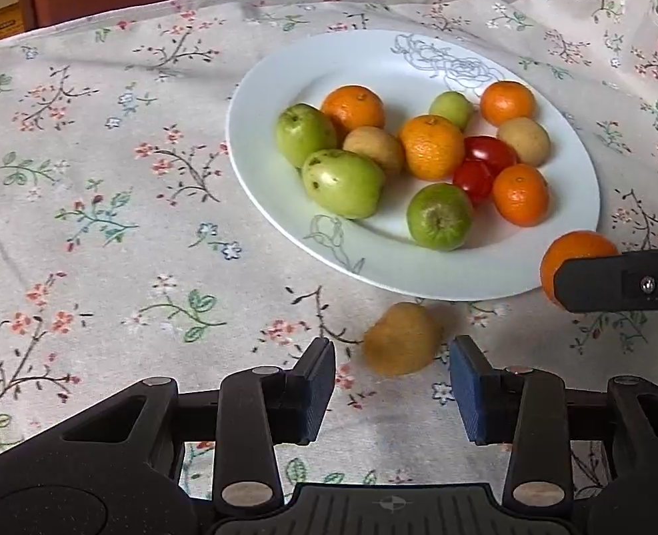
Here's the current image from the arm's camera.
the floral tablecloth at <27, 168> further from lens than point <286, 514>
Yes.
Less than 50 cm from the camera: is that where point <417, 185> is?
Yes.
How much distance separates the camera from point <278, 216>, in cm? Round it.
21 cm.
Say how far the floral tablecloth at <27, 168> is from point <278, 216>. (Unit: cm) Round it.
14 cm.
